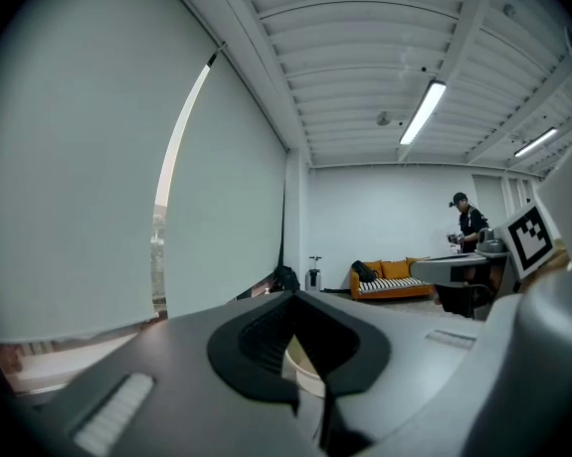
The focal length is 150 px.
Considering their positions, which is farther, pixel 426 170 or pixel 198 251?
pixel 426 170

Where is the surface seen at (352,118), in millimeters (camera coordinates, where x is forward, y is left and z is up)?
(1817, -1012, 1668)

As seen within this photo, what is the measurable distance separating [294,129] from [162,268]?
7.157 feet

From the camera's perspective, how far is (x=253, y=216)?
4.434 feet

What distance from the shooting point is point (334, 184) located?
3104mm

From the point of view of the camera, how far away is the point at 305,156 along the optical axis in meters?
2.677

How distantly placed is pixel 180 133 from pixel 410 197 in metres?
3.830

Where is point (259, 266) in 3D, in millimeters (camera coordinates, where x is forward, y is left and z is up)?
(1491, 272, -389)

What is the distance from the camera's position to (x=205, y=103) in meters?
0.688

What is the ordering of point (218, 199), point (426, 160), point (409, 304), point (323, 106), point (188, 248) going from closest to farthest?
point (188, 248)
point (218, 199)
point (323, 106)
point (409, 304)
point (426, 160)

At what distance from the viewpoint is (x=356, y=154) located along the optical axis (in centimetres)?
282.7

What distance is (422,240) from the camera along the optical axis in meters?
2.497

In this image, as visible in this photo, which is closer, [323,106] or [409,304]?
[323,106]

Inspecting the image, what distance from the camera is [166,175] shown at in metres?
0.557

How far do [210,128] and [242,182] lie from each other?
478mm

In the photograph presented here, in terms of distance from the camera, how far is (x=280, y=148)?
6.729 ft

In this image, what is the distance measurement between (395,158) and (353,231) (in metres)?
1.875

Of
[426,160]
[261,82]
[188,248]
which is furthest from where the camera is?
[426,160]

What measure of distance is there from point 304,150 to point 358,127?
100.8 cm

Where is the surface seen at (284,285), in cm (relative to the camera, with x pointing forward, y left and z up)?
(179.6, 2.7, -70.7)

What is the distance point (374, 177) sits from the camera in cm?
287.1

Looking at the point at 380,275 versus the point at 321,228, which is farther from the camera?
the point at 321,228

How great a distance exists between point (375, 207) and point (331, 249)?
1301 mm
